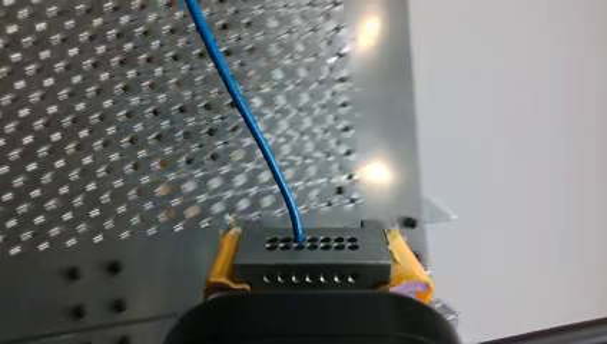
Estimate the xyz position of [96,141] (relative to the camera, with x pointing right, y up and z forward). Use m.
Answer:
(-0.159, 0.033, 0.330)

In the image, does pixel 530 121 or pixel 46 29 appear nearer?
pixel 46 29

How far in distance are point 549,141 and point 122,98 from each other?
0.385 metres

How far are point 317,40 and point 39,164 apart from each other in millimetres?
233

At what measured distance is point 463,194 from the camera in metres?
0.410

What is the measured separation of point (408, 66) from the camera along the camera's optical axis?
36.1 cm

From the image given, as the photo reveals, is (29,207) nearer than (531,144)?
Yes

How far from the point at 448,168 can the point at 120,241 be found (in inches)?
11.48

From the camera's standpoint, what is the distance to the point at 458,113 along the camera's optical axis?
0.399 metres

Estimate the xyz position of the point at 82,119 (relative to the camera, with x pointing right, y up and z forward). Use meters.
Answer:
(-0.169, 0.049, 0.327)

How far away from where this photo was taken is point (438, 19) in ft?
1.262

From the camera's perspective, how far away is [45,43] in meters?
0.320

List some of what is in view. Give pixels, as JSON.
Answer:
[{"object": "blue cable", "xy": [246, 121]}, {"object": "dark grey connector", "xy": [312, 261]}]

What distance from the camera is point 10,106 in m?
0.320

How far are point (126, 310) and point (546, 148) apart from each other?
1.321ft

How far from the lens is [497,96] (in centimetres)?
40.3

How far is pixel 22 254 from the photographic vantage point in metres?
0.327

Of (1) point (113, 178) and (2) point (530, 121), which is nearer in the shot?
(1) point (113, 178)
